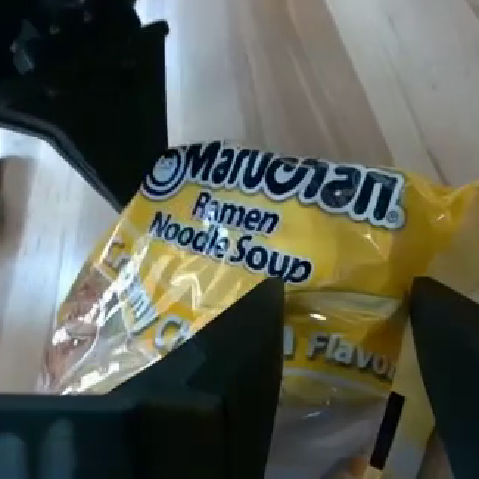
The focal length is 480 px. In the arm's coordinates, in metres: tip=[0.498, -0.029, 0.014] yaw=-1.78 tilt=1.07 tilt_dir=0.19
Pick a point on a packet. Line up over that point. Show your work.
Packet: pixel (280, 229)
Going straight down, the gripper lands at: (355, 300)
Gap right in the picture: about -0.014 m
Gap up in the picture: about 0.018 m
Picture right, in the arm's axes = (cos(yaw), sin(yaw)) = (cos(-1.78), sin(-1.78)) = (-0.208, -0.978)
Picture up, in the arm's axes = (-sin(yaw), cos(yaw)) = (0.978, -0.208)
Move = gap right * picture right + gap up * picture up = -0.014 * (-0.208, -0.978) + 0.018 * (0.978, -0.208) = (0.021, 0.010) m
New position = tip + move = (0.498, -0.029) + (0.021, 0.010) = (0.519, -0.019) m
Length of the move = sqrt(0.021^2 + 0.010^2) = 0.023 m
Lined up to begin with (within 0.02 m)? 0.023 >= 0.02, so no
